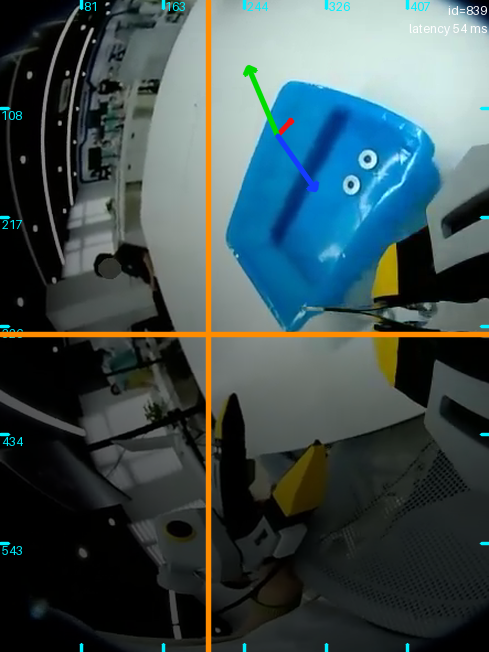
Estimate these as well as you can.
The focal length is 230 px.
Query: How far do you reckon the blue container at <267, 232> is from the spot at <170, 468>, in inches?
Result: 168.1 inches.
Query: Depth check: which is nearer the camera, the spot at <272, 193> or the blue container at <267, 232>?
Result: The spot at <272, 193>.
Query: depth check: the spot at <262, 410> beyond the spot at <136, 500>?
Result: No.
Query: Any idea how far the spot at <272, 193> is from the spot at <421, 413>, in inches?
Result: 9.0 inches.
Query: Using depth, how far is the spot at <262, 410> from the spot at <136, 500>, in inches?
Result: 169.2 inches.
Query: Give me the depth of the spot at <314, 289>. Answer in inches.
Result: 8.2 inches.
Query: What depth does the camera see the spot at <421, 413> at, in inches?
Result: 5.5 inches.
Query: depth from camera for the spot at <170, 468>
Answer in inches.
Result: 132.6 inches.
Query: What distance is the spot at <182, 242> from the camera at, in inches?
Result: 20.1 inches.
